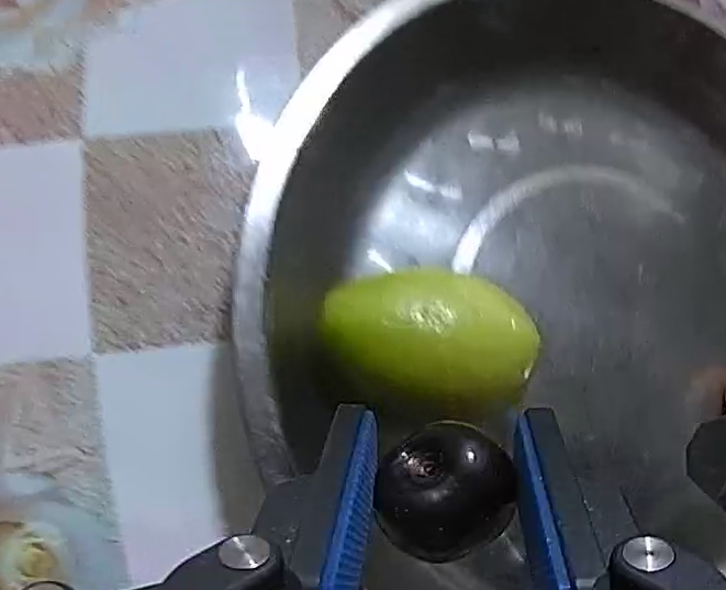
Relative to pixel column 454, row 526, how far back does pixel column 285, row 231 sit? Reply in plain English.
Approximately 4.4 centimeters.

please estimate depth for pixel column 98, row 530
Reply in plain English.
About 15.8 centimeters from the camera.

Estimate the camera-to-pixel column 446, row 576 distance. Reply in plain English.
Maybe 17.2 centimeters.

